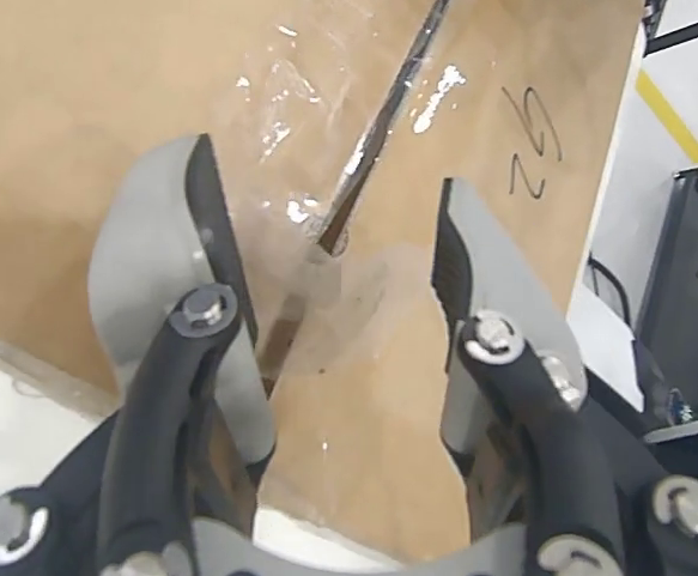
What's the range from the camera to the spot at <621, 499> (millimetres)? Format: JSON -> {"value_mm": 75}
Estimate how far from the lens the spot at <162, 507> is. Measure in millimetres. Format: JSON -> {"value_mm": 69}
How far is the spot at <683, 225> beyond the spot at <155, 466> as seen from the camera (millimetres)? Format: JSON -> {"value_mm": 1563}
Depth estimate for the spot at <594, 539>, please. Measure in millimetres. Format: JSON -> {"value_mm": 66}
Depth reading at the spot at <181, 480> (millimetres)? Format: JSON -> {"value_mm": 72}
